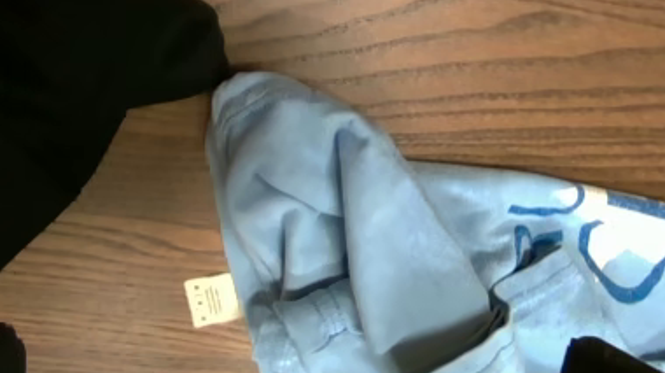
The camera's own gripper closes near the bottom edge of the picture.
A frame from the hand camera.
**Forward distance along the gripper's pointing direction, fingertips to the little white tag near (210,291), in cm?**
14 centimetres.

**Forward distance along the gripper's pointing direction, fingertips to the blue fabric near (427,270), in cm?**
11 centimetres.

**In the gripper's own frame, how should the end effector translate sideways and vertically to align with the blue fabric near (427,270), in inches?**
Right: 2 inches / down: 3 inches.

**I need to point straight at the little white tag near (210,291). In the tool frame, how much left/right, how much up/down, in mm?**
Left: 40 millimetres / down: 106 millimetres.

